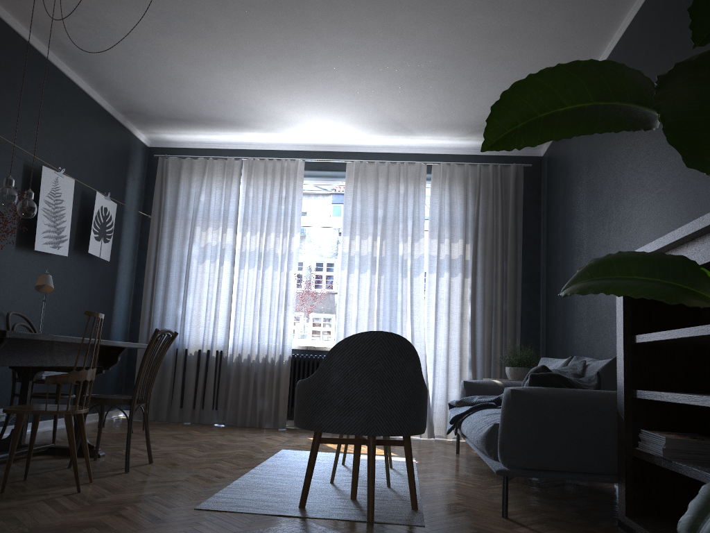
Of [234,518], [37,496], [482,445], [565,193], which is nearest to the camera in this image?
[234,518]

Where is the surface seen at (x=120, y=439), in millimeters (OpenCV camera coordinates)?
(-1806, 1259, 4744)

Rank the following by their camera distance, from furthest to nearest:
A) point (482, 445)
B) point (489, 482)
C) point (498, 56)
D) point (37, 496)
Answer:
point (498, 56) > point (489, 482) > point (482, 445) > point (37, 496)

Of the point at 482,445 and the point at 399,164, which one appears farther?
the point at 399,164

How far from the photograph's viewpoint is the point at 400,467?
409cm

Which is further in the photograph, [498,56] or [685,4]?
[498,56]

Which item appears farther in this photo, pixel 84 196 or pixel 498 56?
pixel 84 196

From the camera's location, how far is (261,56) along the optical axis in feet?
15.7

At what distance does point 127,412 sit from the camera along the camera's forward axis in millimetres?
6402

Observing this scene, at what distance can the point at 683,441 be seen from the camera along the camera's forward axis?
7.42 ft

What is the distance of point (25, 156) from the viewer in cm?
467

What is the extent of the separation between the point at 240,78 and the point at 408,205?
7.01 feet

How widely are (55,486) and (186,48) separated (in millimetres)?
3283

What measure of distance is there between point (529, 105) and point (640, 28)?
345 centimetres

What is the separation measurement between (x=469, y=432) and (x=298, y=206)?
344 centimetres

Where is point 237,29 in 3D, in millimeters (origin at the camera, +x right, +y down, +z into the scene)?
(-845, -1773, 4419)

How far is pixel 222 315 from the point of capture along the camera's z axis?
20.8ft

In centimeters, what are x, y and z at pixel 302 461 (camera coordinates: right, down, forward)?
(-35, 124, 411)

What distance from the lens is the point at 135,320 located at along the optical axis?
6.56 meters

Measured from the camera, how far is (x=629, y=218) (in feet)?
12.6

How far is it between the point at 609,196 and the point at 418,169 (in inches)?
94.6

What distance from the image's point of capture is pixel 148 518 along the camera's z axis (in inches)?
97.7

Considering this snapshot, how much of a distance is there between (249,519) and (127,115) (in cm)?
477
